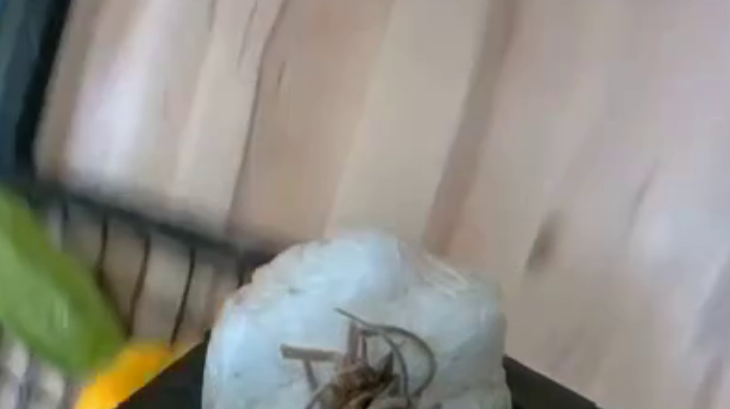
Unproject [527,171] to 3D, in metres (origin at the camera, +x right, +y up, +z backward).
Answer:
(0.066, 0.013, -0.261)

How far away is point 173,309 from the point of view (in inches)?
11.64

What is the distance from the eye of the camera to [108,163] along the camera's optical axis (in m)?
0.317

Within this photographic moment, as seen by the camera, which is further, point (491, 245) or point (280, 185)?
point (280, 185)

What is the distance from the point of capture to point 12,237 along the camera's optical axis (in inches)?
10.56

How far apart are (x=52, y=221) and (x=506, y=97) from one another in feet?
0.811

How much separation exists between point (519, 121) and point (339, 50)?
8.8 centimetres

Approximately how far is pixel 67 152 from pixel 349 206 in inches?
6.69

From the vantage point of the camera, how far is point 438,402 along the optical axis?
72 mm

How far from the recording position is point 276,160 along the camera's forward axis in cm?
29.1

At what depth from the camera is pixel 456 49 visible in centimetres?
27.4

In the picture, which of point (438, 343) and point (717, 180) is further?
point (717, 180)

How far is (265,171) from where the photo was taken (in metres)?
0.292

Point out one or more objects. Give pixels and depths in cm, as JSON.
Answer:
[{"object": "white garlic bulb", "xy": [356, 398], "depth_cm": 7.1}]

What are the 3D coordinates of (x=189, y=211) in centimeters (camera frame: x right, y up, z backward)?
(-9.0, -0.4, -30.0)

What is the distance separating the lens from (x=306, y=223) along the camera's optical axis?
0.931 ft

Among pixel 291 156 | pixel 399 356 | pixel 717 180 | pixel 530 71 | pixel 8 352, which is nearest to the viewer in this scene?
pixel 399 356

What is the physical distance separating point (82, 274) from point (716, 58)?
287 mm
